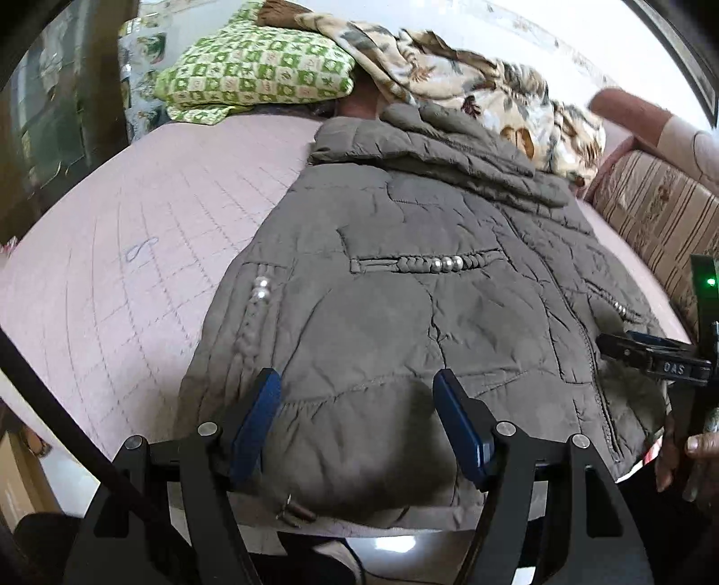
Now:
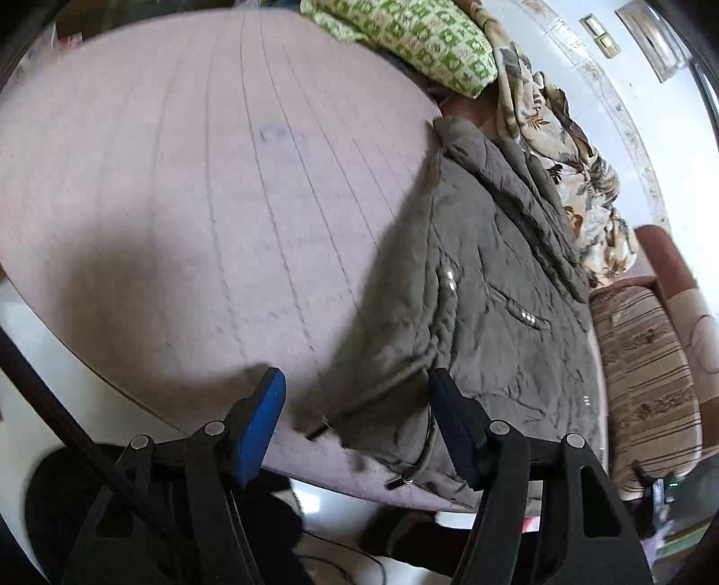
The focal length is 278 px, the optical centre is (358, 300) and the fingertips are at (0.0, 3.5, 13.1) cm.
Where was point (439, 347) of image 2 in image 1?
[244, 363]
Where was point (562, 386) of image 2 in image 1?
[551, 315]
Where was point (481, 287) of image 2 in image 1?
[338, 269]
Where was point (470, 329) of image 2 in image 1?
[293, 327]
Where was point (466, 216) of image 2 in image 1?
[315, 208]
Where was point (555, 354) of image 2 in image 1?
[519, 283]
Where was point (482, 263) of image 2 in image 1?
[345, 242]
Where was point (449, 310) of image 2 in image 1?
[248, 322]
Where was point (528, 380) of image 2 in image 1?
[469, 340]
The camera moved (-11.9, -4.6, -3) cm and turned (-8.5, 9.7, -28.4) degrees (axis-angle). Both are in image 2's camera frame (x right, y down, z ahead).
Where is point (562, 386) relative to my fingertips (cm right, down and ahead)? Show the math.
Same point in image 1: (551, 315)
Lens distortion: too large to triangulate
Depth by eye ≈ 22.5 cm
Right of the camera ≈ 21.6 cm
Down from the camera ≈ 9.1 cm
From the fingertips = (right, down, depth) - fingertips = (21.6, 9.1, 22.5) - (0.0, 3.5, 13.1) = (21.6, 5.6, 9.4) cm
If I closed now, would that point be between the fingertips? no
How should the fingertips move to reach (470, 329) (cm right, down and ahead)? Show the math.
Same point in image 1: (293, 327)
Lens distortion: small
Without the rotation = (293, 327) rotated by (8.5, -9.7, 28.4) degrees = (247, 239)
Disparity in x = 247 - 470 = -223 px
Pixels from centre = 247 - 358 = -111 px
Depth = (focal length · move right - pixels from centre · move ahead) / disparity = (278 · (-11.9) - (-111) · (-3)) / (-223) = (-3308.2 - 333) / (-223) = -3641.2 / (-223) = 16.3 cm
Right of the camera ≈ 7.0 cm
Down from the camera ≈ 1.8 cm
From the fingertips = (right, down, depth) - fingertips = (7.0, 1.8, 16.3) - (0.0, 3.5, 13.1) = (7.0, -1.7, 3.2) cm
If I closed now, would that point be between the fingertips? no
